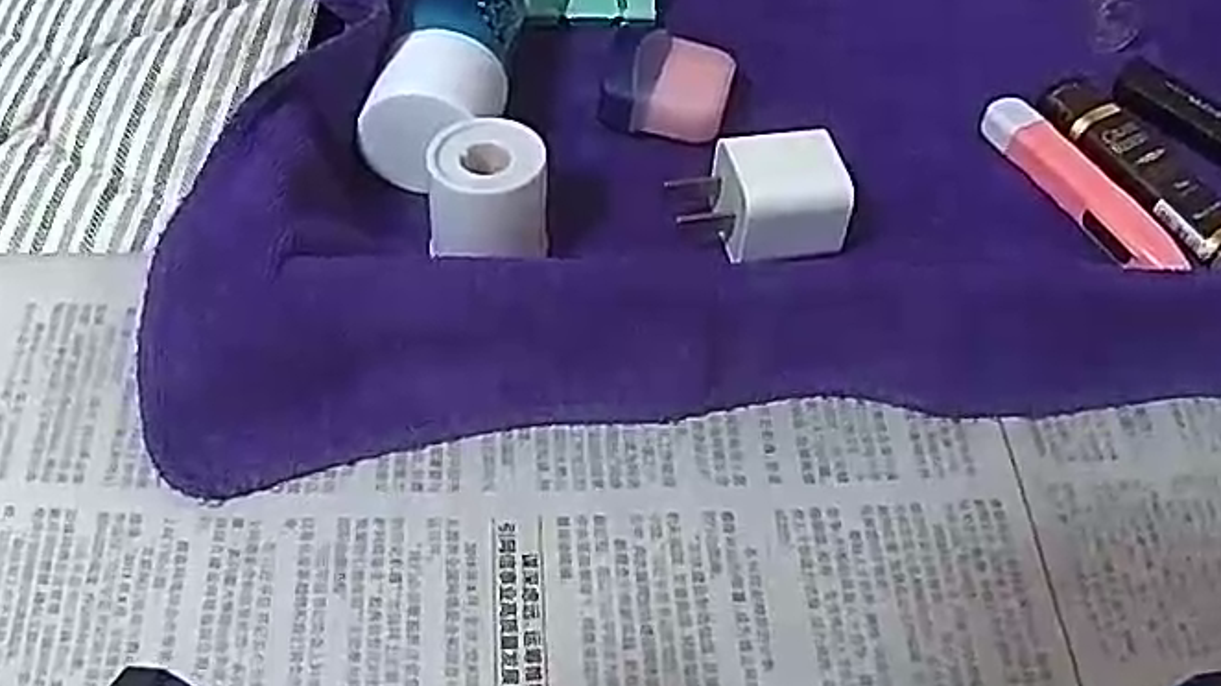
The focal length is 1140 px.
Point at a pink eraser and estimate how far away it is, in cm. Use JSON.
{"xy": [674, 87], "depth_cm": 30.6}
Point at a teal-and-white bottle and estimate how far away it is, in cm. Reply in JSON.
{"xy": [439, 47], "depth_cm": 28.0}
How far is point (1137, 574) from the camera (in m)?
0.249
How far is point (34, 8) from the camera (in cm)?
34.2
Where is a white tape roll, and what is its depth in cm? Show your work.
Pixel: (489, 187)
Endpoints: (427, 189), (547, 187)
Apparent size = √((547 − 427)² + (189 − 187)²) = 120 px
Real size ≈ 2.8 cm
Distance from the camera = focal length × real size ÷ apparent size = 1140 × 2.8 ÷ 120 = 26.6 cm
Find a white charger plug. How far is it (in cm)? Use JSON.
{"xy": [784, 222], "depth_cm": 27.7}
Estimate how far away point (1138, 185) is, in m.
0.317
